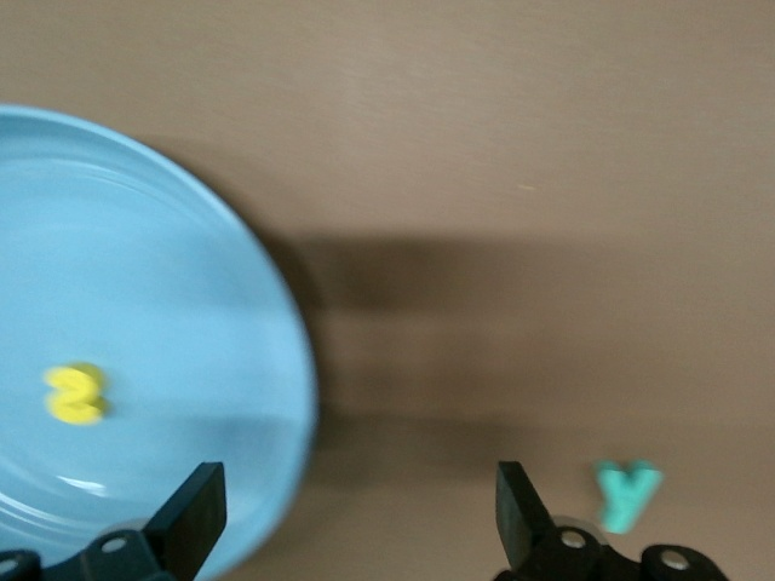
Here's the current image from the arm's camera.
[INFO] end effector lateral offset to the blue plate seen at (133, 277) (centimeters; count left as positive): +9
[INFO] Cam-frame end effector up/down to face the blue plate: up
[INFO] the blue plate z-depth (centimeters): 18
